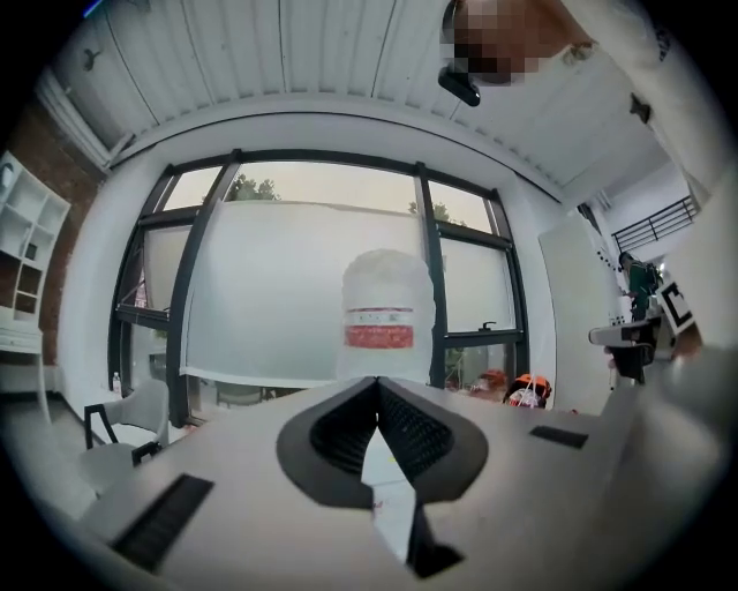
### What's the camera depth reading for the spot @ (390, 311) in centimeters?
41.9

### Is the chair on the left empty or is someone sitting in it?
The chair is empty.

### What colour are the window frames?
The window frames are dark grey.

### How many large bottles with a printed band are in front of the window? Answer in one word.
One

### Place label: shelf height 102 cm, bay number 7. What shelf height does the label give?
102 cm

